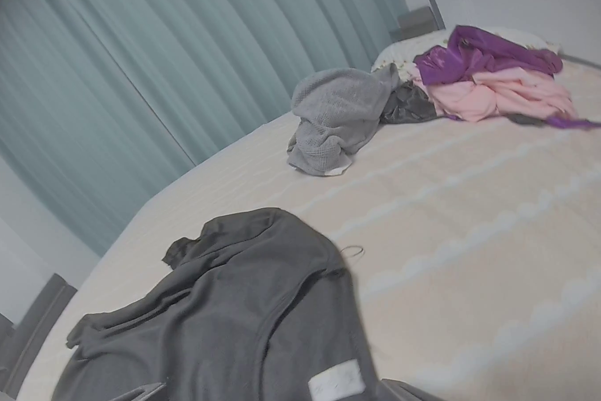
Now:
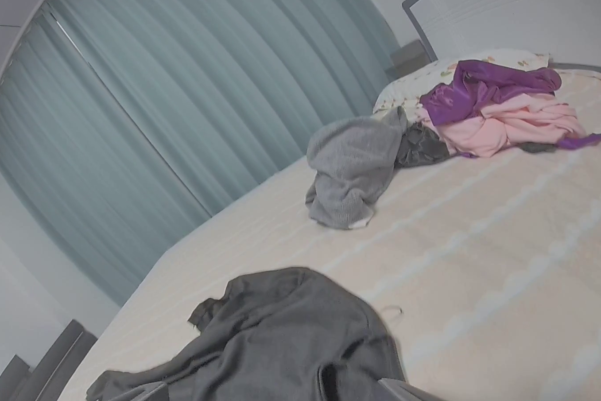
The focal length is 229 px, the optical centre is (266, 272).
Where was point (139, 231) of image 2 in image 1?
[121, 181]
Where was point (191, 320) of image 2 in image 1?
[164, 259]
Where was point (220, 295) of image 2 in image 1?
[195, 236]
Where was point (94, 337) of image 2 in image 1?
[74, 289]
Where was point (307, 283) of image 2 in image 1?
[277, 223]
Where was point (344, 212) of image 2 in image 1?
[320, 158]
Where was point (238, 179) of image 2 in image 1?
[228, 132]
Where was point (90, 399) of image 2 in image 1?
[69, 344]
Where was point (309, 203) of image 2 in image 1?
[290, 151]
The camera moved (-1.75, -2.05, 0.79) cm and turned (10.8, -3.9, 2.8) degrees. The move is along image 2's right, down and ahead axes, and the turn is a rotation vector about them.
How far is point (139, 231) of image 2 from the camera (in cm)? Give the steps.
Match in image 1: (121, 181)
Lens distortion: too large to triangulate
Depth by eye: about 176.4 cm
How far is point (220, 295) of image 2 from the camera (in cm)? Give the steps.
Match in image 1: (195, 236)
Lens distortion: small
Without the rotation = (195, 236) rotated by (-10.8, 3.9, -2.8) degrees = (212, 283)
Disparity in y = 283 - 295 = -12 px
Pixels from centre = 283 - 272 = 11 px
Depth = (focal length * move down - pixels from centre * move ahead) / disparity = (229 * (-2.05) - 11 * 0.79) / (-12) = (-469.45 - 8.69) / (-12) = -478.14 / (-12) = 39.8 cm
